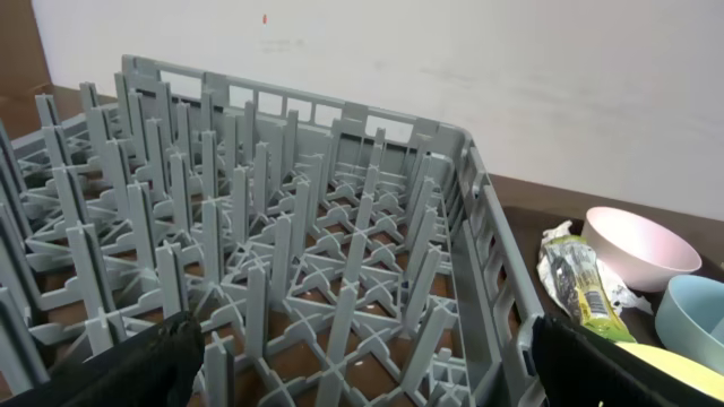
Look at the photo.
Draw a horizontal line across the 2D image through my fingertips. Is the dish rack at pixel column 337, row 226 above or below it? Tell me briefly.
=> In the 2D image, the dish rack at pixel column 337, row 226 is above the fingertips.
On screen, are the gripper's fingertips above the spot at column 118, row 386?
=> Yes.
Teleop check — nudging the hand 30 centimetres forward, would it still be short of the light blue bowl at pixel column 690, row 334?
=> no
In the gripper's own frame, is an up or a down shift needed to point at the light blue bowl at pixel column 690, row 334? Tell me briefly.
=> Go down.
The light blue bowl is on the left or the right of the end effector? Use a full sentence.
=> To line up with the light blue bowl, the gripper must shift right.
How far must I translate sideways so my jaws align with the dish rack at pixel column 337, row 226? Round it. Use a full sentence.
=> To line the gripper up with the dish rack, it needs to move 3 centimetres left.
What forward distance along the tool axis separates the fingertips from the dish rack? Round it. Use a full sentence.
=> The fingertips would draw level with the dish rack after a forward move of 27 centimetres.
